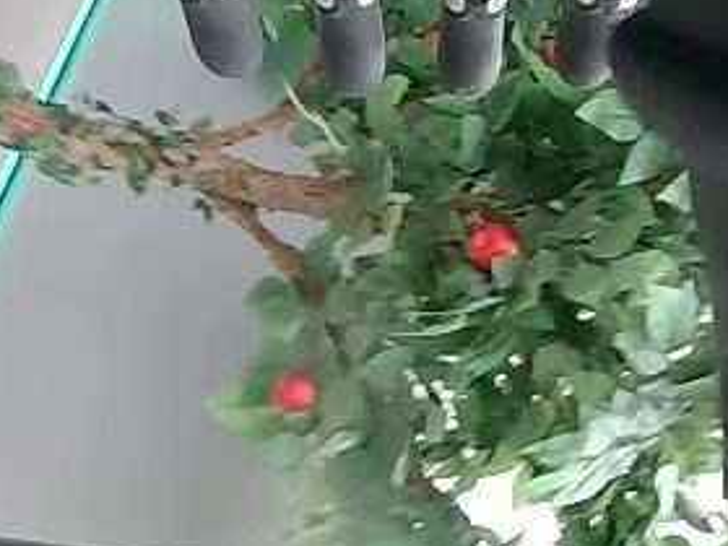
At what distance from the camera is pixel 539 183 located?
664mm

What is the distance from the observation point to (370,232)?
2.587 ft

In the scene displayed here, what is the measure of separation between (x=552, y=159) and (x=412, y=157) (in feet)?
0.521

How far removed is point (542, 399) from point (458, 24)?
18.60 inches

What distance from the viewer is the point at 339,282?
0.805 m

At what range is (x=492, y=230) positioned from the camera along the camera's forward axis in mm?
666

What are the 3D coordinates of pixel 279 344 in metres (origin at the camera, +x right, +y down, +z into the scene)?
(-0.083, 0.073, 0.811)

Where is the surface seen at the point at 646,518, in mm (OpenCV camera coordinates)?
(200, 175, 534)

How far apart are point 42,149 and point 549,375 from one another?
584 millimetres

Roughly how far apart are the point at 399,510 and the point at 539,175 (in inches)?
12.28

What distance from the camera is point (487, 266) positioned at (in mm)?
662

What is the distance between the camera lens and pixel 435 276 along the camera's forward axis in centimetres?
71.6

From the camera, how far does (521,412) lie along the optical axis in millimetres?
627

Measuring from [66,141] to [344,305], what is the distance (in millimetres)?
339

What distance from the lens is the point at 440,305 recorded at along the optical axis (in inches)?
27.27

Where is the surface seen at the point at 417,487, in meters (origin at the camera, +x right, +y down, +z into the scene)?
(0.046, 0.187, 0.677)

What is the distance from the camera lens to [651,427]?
523 millimetres
